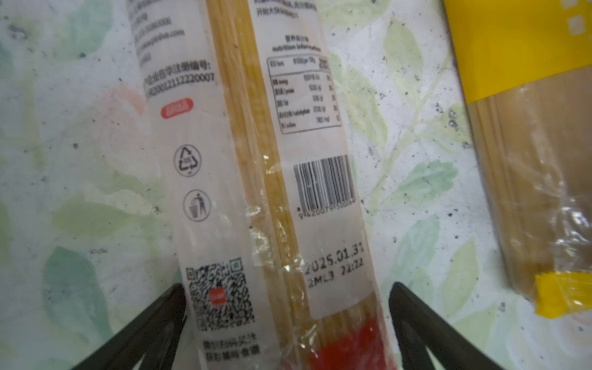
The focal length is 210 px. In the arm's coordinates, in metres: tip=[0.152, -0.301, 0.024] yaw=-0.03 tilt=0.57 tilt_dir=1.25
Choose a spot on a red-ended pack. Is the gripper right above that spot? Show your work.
Red-ended pack: pixel (272, 192)
Spot straight below the gripper: (286, 298)
Error right in the picture ≈ -0.009 m
Error up in the picture ≈ 0.045 m
Picture right, in the arm's axes = (cos(yaw), sin(yaw)) = (cos(-0.03), sin(-0.03)) = (1.000, -0.030)
Picture up, in the arm's axes = (-sin(yaw), cos(yaw)) = (0.030, 1.000)
Move = error right × picture right + error up × picture up = -0.009 × (1.000, -0.030) + 0.045 × (0.030, 1.000) = (-0.008, 0.045) m
New position = tip + move = (0.152, -0.301) + (-0.008, 0.045) = (0.144, -0.256) m
Distance to move = √((-0.008)² + 0.045²) = 0.046 m
Lined up (within 0.02 m)? 0.046 ≥ 0.02, so no
